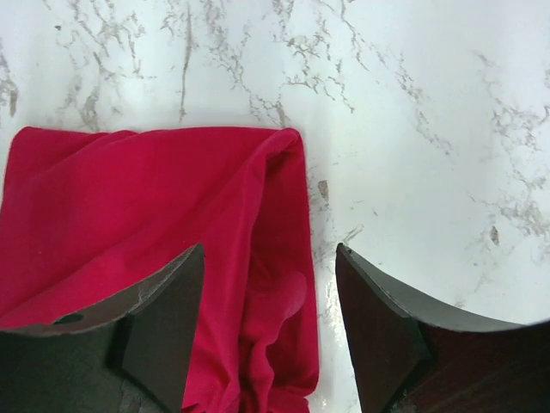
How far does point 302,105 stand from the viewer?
24.9 centimetres

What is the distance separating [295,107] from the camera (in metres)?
0.250

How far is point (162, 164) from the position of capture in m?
0.232

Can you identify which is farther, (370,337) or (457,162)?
(457,162)

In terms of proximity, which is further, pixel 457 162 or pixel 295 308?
pixel 457 162

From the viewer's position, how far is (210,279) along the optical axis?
0.672 feet

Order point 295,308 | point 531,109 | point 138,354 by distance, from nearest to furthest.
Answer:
point 138,354 < point 295,308 < point 531,109

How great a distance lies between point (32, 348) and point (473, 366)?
64 mm

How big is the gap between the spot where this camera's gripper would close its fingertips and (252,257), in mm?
92

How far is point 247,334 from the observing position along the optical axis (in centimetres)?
20.8

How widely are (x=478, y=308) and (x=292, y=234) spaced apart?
0.478ft

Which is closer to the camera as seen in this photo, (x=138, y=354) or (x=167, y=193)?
(x=138, y=354)

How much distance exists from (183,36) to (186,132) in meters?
0.080

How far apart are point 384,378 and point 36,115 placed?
29.9 centimetres

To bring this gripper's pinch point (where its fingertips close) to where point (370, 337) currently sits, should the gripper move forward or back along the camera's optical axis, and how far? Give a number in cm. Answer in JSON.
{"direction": "back", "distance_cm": 5.2}

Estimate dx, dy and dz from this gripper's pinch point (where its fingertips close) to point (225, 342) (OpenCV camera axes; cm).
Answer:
(-2.6, 6.0, 5.0)

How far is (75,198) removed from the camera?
0.761 ft

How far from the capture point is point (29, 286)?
0.755 ft

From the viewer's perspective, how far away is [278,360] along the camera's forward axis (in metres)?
0.235

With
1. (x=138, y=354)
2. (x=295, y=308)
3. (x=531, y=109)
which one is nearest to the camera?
(x=138, y=354)

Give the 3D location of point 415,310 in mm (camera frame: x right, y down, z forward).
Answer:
(34, 24, 79)

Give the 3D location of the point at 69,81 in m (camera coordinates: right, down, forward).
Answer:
(-0.159, -0.098, 0.259)

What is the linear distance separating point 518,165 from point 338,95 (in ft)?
0.460

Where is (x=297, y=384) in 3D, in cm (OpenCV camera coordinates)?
(1.7, 12.4, 23.5)

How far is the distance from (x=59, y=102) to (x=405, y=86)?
10.38 inches

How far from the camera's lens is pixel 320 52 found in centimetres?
24.9

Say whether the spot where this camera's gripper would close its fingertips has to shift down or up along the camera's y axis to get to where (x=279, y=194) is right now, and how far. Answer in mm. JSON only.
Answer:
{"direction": "up", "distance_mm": 30}
